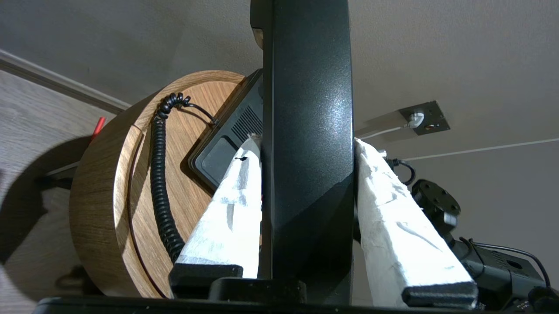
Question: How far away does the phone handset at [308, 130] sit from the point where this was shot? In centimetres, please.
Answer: 10.4 cm

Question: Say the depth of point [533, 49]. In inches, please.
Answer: 20.1 in

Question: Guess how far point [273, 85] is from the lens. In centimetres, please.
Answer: 10.4 cm

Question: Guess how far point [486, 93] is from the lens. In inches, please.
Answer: 25.2 in

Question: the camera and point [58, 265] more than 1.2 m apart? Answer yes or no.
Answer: no

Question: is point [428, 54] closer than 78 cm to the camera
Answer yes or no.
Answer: yes

